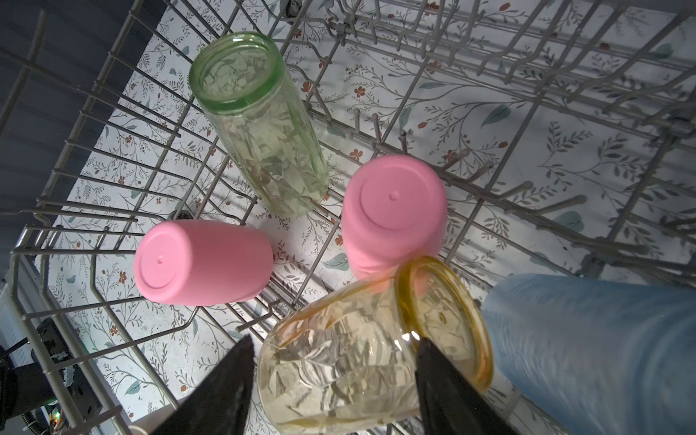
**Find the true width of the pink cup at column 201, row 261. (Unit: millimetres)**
~68 millimeters

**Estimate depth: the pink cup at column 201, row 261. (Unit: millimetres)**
~187 millimeters

